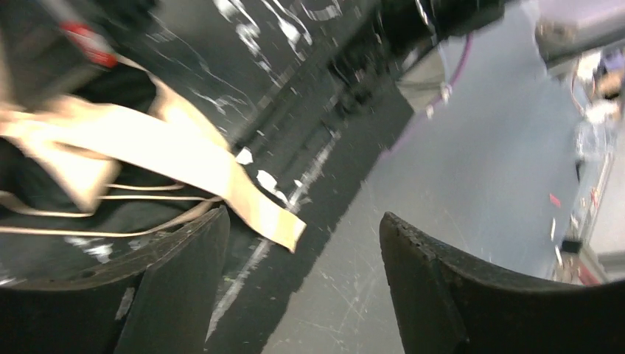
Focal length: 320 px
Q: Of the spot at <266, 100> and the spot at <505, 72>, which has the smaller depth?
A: the spot at <266, 100>
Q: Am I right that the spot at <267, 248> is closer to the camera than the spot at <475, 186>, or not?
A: yes
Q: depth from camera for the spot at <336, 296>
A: approx. 31.1 cm
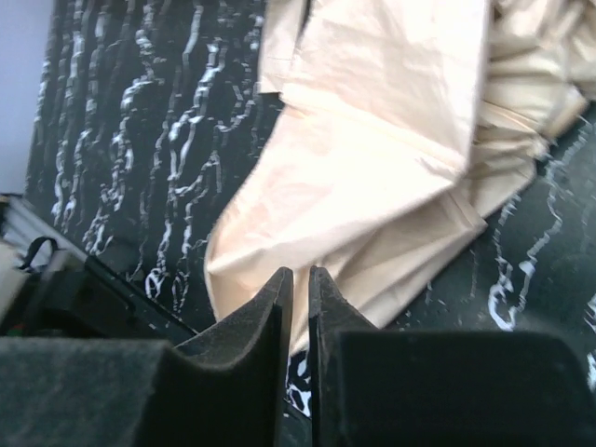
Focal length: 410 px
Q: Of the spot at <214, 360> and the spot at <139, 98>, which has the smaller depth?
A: the spot at <214, 360>
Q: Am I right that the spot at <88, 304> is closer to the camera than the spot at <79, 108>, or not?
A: yes
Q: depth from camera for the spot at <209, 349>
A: approx. 7.5 cm
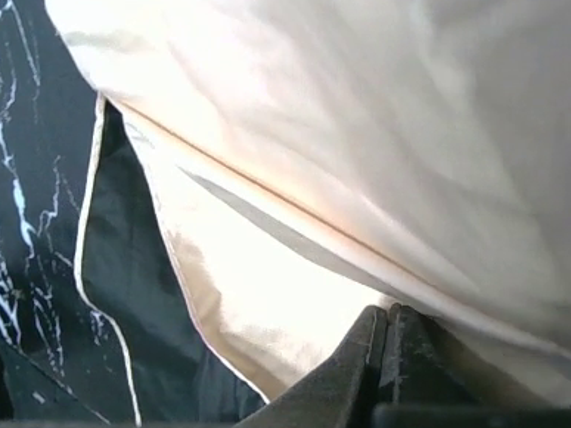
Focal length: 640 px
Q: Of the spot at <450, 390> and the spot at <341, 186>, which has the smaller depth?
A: the spot at <450, 390>
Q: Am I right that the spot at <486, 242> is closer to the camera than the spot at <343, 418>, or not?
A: no
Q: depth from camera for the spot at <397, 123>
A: approx. 12.0 cm
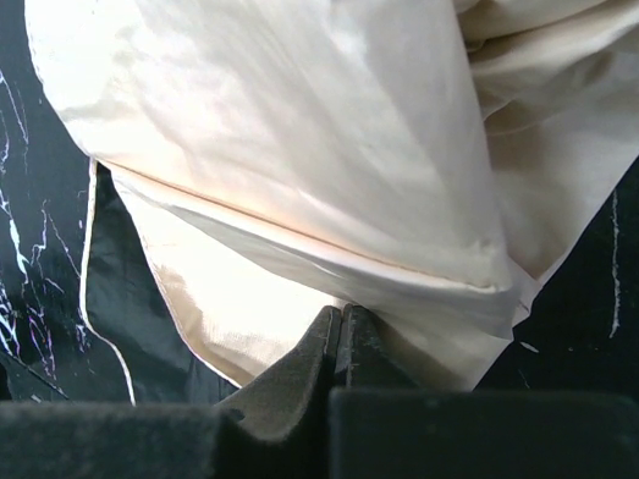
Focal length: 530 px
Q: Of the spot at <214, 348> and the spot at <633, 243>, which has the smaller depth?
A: the spot at <633, 243>
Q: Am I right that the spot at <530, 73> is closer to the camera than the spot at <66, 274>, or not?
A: yes
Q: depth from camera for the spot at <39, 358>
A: approx. 31.5 cm
